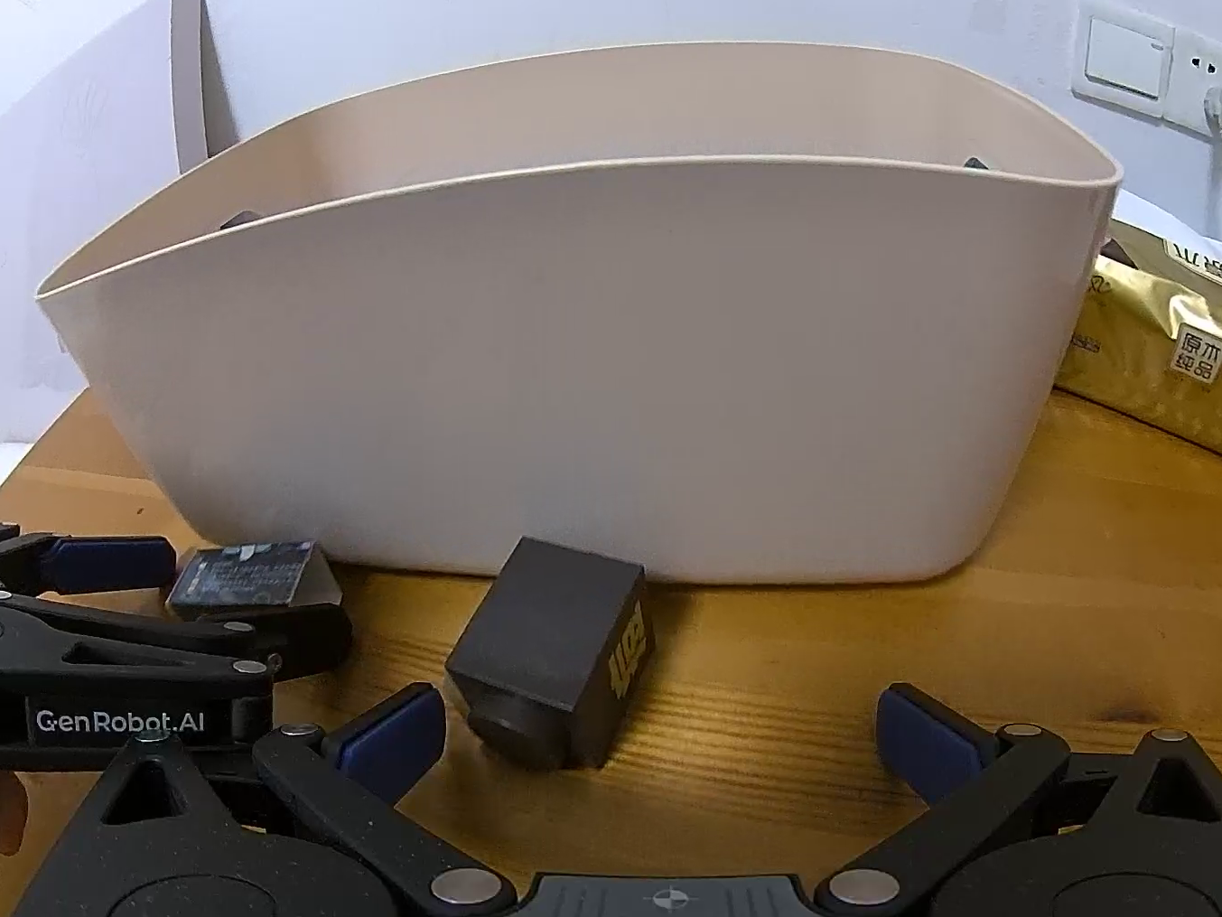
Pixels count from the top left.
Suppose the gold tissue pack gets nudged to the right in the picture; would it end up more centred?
no
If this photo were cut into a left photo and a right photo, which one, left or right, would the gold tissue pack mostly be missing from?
left
